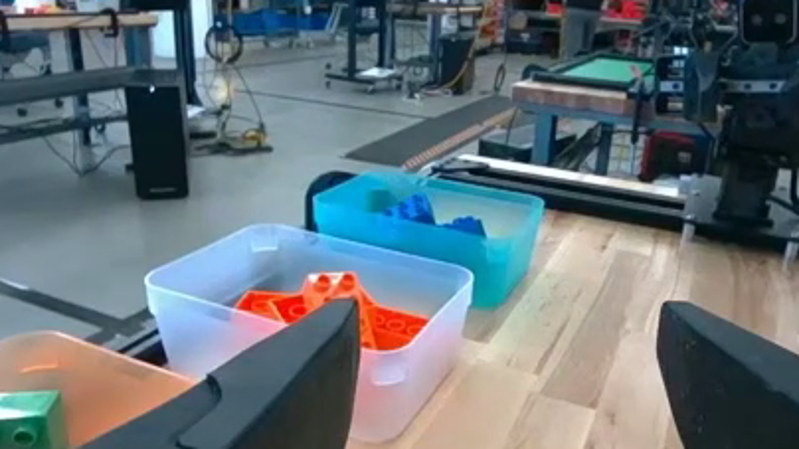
pre-approach fingertip alignment for the block at x=12, y=424: 19.9 cm left, 11.4 cm down
TCP approach distance the block at x=12, y=424: 12.3 cm
